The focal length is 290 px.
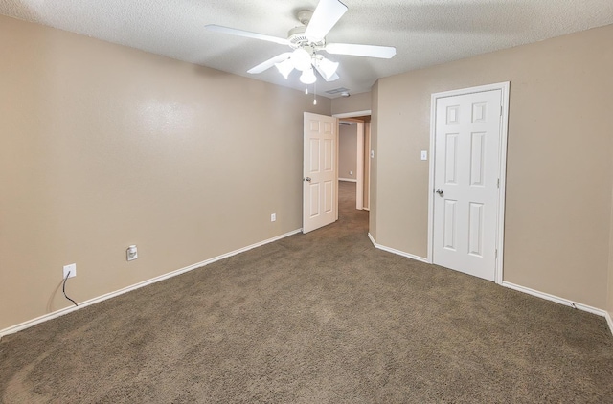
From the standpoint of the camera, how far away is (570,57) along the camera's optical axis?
2432 mm

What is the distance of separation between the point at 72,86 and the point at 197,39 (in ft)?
3.60

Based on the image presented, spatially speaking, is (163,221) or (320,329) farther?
(163,221)

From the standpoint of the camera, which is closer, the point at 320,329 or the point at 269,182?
the point at 320,329

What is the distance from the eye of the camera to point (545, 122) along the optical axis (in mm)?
2580

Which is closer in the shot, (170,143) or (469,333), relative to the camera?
(469,333)

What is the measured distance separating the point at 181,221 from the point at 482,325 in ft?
9.92

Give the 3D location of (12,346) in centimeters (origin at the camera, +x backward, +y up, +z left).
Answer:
(-204, -100, 204)

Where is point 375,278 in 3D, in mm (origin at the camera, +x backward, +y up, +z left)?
(-3133, -815, -743)

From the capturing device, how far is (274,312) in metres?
2.46

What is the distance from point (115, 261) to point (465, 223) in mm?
3582

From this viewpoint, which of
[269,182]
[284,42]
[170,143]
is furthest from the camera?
[269,182]

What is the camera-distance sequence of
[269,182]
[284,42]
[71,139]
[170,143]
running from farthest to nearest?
[269,182] → [170,143] → [71,139] → [284,42]

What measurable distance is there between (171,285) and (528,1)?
12.2 feet

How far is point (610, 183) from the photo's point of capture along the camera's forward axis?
7.60 feet

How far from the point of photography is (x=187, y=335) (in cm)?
215

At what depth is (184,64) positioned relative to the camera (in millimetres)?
3141

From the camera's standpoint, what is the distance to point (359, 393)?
1.62 meters

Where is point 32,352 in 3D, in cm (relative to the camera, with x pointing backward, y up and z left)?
(-197, -101, 184)

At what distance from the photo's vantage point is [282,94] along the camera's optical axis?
4312 millimetres

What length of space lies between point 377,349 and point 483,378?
0.61 metres

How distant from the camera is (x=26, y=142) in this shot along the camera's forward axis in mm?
2225

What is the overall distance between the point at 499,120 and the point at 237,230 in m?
3.21
